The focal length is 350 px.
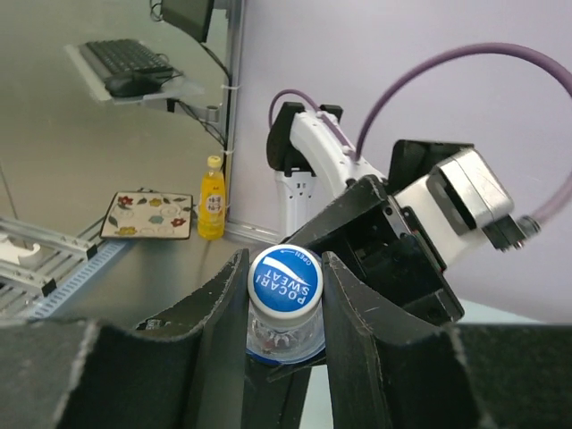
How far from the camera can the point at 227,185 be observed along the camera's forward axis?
2.973ft

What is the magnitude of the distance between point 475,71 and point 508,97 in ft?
0.28

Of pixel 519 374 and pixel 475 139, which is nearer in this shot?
pixel 519 374

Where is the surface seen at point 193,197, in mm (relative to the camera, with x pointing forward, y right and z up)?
(1030, -284, 58)

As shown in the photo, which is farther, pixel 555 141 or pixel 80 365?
pixel 555 141

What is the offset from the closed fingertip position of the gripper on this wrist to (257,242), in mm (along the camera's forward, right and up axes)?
(780, -84, -52)

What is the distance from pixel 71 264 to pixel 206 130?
42.7cm

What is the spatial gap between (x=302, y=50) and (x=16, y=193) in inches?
41.44

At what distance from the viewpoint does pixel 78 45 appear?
86.9cm

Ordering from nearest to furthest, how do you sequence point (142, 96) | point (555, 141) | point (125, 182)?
1. point (142, 96)
2. point (555, 141)
3. point (125, 182)

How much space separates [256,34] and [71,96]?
109.5 centimetres

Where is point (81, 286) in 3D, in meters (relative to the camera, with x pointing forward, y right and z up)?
(0.714, -0.429, -0.144)

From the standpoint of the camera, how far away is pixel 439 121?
730mm

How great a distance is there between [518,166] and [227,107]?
0.65 meters

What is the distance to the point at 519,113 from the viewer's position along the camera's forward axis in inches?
26.93

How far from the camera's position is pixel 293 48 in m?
0.71

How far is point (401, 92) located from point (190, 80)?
44.1cm

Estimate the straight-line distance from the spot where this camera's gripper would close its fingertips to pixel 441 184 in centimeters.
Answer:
10.2

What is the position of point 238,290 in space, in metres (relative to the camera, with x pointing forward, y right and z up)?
(0.111, -0.016, -0.023)

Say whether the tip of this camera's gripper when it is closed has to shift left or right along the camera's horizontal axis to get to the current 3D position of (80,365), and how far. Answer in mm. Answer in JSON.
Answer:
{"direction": "left", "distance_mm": 18}

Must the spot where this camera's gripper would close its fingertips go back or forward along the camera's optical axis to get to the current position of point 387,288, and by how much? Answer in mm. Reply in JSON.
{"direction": "forward", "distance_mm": 80}

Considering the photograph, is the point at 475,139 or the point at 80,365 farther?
the point at 475,139

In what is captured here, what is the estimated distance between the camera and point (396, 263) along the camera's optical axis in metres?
0.22

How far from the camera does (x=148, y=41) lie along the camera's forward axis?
2.957ft

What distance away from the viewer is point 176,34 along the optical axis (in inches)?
31.34

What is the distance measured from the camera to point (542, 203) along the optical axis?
2.513ft

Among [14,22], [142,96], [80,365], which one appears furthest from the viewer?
[14,22]
